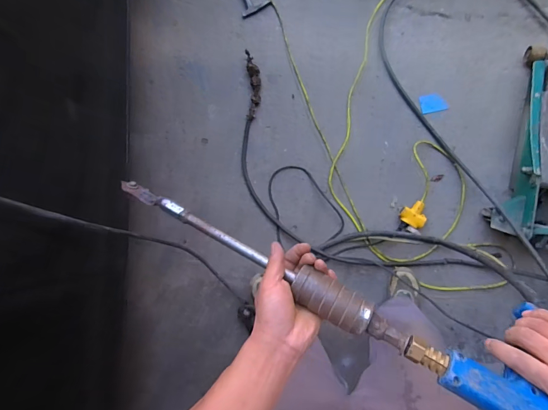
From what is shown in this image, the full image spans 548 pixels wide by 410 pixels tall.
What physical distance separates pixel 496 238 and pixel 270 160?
32.45 inches

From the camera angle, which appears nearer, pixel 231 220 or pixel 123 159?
pixel 123 159

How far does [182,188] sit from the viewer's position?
1.258m

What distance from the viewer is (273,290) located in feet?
1.295

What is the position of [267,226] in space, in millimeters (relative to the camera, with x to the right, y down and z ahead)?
(-18, 76, 1229)

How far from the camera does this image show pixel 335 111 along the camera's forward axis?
118.3 centimetres

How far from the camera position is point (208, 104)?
128.1 cm

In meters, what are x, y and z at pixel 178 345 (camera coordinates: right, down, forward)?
(-0.343, 0.511, 1.291)

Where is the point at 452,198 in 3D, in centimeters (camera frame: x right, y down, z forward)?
(62.5, -2.3, 110.0)

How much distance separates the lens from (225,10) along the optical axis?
1314 mm

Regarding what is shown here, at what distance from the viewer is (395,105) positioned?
3.693 feet

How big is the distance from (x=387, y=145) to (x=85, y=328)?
3.379 ft

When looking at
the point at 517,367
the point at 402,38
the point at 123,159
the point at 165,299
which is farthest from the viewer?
the point at 165,299

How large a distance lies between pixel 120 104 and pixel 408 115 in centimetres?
92.3

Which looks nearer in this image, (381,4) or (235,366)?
(235,366)

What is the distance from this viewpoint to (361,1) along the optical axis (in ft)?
3.931

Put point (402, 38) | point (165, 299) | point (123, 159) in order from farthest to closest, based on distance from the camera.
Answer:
point (165, 299)
point (402, 38)
point (123, 159)

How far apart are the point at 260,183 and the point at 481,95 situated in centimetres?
84.5

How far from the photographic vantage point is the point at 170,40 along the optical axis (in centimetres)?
130.6

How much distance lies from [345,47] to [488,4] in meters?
0.541

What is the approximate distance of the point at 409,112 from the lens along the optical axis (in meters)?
1.116

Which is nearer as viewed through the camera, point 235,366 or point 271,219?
point 235,366

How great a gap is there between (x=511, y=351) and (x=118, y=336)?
985 mm
